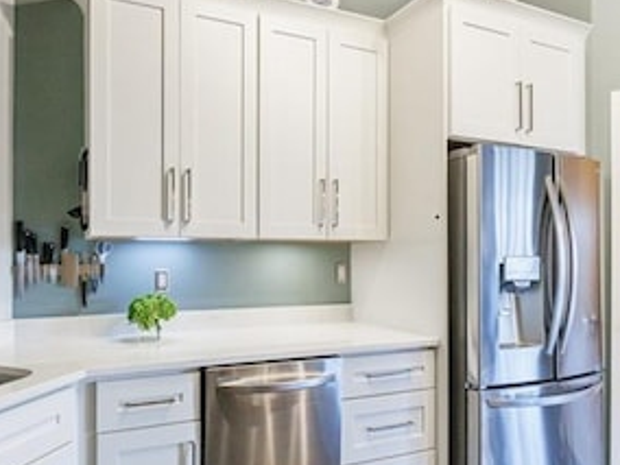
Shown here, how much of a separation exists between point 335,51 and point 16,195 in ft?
5.57

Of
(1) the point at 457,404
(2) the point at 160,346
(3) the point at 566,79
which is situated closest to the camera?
(2) the point at 160,346

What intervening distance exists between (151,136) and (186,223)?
0.40 meters

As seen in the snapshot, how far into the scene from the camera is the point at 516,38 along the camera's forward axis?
288 cm

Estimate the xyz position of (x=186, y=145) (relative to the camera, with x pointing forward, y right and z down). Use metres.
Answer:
(2.22, -0.57, -0.38)

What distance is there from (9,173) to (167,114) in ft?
2.44

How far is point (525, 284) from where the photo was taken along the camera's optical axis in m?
2.68

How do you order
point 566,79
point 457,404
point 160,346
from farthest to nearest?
point 566,79 > point 457,404 > point 160,346

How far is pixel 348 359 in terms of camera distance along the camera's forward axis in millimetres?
2316

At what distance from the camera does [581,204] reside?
2.88 meters

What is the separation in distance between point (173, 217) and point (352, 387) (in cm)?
108

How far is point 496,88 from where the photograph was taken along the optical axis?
2.80 metres

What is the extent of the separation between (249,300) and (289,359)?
0.72 metres

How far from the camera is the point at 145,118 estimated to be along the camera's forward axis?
2111mm

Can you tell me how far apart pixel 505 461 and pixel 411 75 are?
1.88 meters

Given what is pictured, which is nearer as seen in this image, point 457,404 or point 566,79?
point 457,404

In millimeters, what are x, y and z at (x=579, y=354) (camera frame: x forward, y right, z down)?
(2832, 1247, 608)

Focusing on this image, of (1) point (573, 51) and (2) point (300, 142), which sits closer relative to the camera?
(2) point (300, 142)

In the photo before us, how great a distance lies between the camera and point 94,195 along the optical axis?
1966mm

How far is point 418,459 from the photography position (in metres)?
2.50

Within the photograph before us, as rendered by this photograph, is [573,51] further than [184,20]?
Yes

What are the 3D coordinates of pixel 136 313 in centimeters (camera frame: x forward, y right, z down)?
(217, -79, 36)

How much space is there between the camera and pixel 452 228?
102 inches
